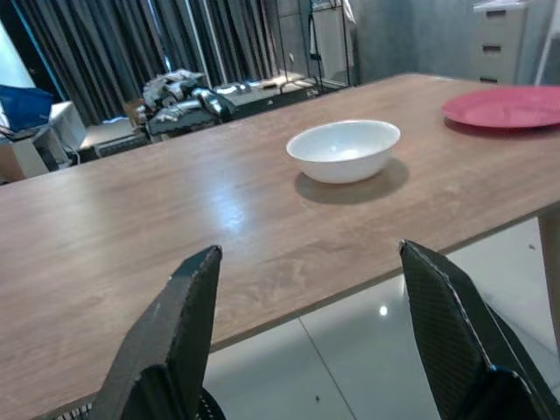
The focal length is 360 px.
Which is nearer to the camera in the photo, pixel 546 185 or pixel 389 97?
pixel 546 185

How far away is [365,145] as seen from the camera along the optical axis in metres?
0.507

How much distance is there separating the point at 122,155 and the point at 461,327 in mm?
850

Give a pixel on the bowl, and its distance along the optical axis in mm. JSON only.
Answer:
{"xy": [343, 150], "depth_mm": 512}

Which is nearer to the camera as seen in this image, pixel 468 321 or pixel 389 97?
pixel 468 321

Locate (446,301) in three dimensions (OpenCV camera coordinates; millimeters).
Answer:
(36, 21, 79)

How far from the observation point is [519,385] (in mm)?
63

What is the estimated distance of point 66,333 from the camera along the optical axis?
291mm

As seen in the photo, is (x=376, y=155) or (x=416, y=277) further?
(x=376, y=155)

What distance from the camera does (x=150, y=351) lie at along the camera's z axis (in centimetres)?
6.7

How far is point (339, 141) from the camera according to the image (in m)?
0.515

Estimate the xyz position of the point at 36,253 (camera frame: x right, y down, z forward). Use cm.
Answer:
(-30.2, 5.4, 43.2)

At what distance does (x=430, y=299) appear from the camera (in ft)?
0.291

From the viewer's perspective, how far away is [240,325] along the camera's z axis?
0.856 ft

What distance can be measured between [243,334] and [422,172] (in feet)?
0.950

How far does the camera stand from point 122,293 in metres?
0.326

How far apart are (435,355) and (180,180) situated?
1.720ft

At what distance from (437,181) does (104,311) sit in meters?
0.363
